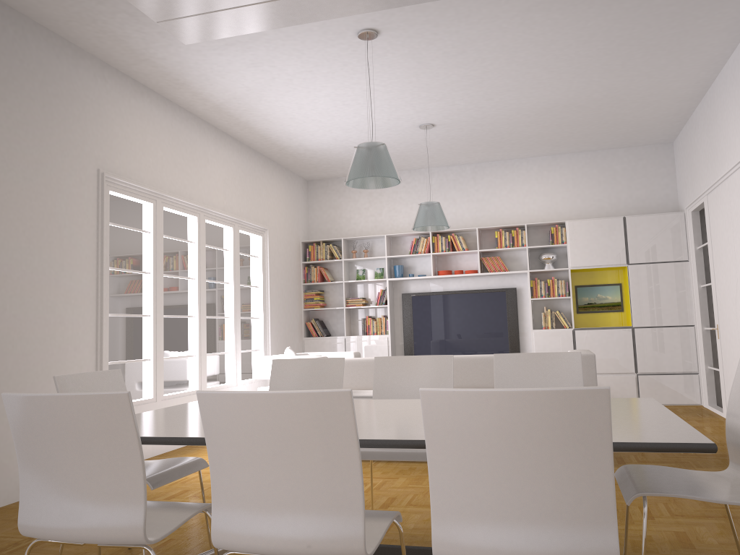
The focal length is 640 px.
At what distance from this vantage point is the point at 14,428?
81.1 inches

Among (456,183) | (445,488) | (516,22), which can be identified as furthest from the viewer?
(456,183)

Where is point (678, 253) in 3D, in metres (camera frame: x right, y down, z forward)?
(3.99, -0.14, 8.29)

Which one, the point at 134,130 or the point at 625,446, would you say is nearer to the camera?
the point at 625,446

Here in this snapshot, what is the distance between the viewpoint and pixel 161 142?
6.36m

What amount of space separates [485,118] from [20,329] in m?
5.28

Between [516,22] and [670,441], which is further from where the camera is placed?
[516,22]

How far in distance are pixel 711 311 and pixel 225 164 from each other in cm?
621

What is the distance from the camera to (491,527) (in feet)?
5.43

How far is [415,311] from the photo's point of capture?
9.40 meters

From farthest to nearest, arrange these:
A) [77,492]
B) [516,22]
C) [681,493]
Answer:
[516,22]
[681,493]
[77,492]

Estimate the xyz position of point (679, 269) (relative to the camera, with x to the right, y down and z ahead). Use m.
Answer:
(4.00, 0.07, 8.27)

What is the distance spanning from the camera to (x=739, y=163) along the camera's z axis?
584cm

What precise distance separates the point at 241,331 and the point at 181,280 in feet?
4.64

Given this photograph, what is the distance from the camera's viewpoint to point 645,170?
349 inches

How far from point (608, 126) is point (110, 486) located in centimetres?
748

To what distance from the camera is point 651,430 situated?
2.11 metres

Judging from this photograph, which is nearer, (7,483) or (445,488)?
(445,488)

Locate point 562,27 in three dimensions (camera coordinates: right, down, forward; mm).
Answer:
(1582, -1941, 5263)

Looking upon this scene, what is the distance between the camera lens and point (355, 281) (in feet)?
31.1

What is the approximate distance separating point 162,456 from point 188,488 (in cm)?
145

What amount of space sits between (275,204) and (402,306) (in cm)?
240

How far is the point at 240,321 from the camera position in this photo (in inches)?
304
